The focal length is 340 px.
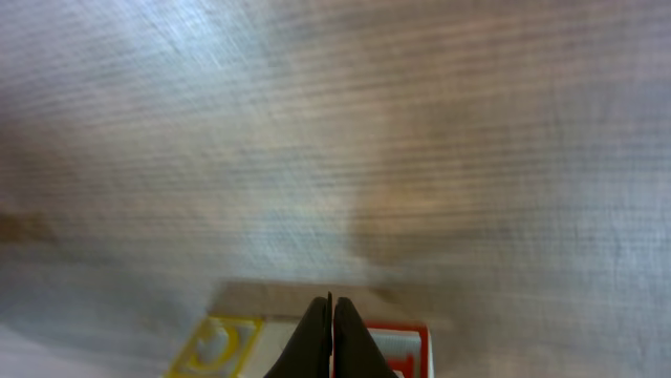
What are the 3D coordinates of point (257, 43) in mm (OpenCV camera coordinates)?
(-18, -34, 80)

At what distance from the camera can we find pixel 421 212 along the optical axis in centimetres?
9.2

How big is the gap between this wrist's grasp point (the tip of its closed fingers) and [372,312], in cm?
2.6

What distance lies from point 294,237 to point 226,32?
61mm

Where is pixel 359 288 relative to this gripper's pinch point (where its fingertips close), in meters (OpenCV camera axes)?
(0.009, -0.002, 0.017)

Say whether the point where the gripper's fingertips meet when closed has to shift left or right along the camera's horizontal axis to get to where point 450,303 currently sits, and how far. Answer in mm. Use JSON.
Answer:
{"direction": "right", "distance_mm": 37}

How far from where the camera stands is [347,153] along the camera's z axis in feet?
0.291

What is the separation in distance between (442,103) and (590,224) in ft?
0.155

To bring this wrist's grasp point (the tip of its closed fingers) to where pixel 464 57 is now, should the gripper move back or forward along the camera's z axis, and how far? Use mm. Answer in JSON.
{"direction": "back", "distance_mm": 24}

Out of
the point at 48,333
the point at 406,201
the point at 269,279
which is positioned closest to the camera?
the point at 406,201

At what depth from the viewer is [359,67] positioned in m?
0.077

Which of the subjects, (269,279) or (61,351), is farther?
(61,351)

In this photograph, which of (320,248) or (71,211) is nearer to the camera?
(320,248)

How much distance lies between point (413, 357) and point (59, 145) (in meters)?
0.134

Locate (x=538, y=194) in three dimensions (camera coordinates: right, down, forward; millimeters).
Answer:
(50, 2, 82)

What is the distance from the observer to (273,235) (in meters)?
0.109

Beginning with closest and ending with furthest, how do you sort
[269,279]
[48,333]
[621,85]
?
[621,85] → [269,279] → [48,333]

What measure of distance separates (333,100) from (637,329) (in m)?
0.104

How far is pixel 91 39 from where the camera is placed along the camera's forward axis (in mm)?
91

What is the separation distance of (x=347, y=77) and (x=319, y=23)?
13 millimetres

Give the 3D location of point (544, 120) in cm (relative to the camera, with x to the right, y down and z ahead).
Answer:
(4.6, -1.5, 7.3)

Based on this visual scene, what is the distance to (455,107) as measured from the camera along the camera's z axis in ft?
0.251

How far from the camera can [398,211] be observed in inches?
3.68

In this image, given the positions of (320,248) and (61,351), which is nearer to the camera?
(320,248)

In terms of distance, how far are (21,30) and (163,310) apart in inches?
4.35

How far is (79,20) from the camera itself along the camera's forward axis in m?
0.089

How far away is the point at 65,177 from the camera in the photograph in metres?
0.120
